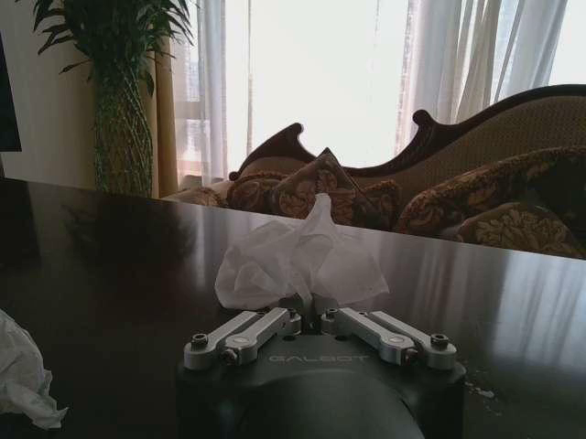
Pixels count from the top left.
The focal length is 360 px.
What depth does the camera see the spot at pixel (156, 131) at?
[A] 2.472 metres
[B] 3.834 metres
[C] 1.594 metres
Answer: [A] 2.472 metres
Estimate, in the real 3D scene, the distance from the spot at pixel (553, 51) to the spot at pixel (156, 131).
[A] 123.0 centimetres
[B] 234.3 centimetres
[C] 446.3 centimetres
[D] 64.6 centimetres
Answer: [B] 234.3 centimetres
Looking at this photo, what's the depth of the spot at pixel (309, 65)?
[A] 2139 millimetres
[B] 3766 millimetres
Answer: [A] 2139 millimetres
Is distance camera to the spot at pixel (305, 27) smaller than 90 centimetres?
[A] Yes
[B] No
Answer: [B] No
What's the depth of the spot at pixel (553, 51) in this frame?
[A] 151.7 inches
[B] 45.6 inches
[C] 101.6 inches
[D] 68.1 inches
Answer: [D] 68.1 inches
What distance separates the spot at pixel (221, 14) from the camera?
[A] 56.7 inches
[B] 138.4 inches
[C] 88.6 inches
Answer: [C] 88.6 inches
